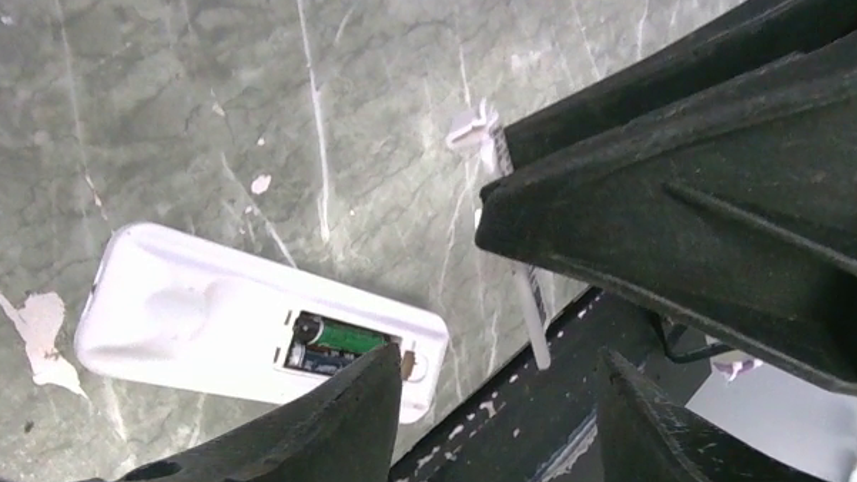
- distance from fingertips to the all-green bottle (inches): Not in the image
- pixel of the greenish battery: column 342, row 337
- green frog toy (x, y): Green frog toy not visible
